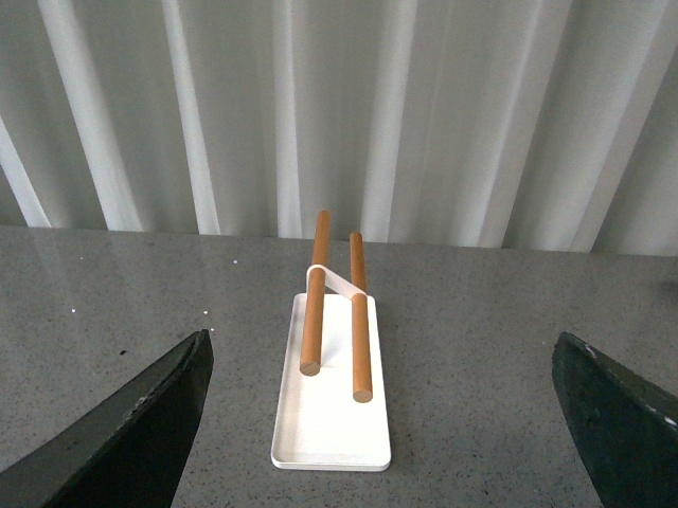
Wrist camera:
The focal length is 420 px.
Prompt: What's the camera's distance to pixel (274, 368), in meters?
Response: ~0.468 meters

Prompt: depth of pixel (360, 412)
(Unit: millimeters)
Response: ~417 millimeters

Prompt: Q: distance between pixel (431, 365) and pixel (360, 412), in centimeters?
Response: ~11.0 centimeters

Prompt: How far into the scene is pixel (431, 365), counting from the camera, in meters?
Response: ~0.482 meters

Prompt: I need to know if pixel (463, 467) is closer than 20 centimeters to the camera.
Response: no

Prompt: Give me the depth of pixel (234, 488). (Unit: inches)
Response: ~13.8 inches

